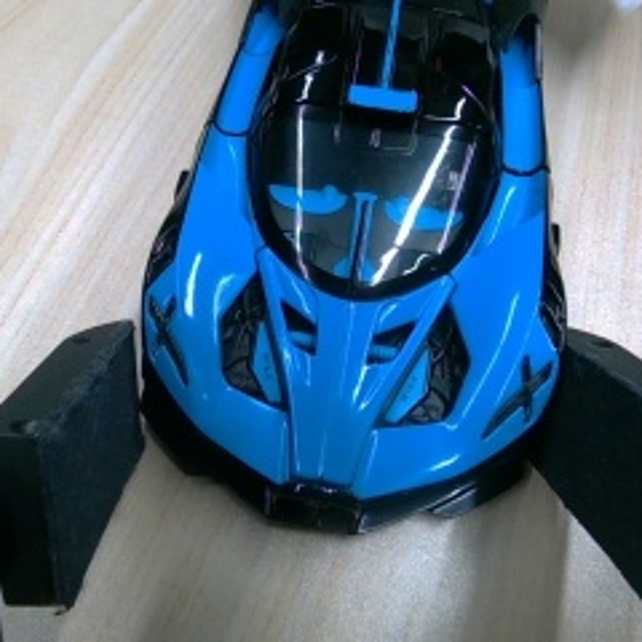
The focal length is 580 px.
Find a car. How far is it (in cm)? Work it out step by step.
Location: (354, 314)
Endpoints: (148, 266), (557, 266)
Span in pixels = 557 - 148 = 409 px
True span ≈ 6.1 cm
Depth = focal length × true span / span in pixels = 580 × 6.1 / 409 = 8.7 cm
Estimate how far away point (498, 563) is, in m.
0.10
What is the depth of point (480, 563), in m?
0.10
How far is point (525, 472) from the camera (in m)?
0.10
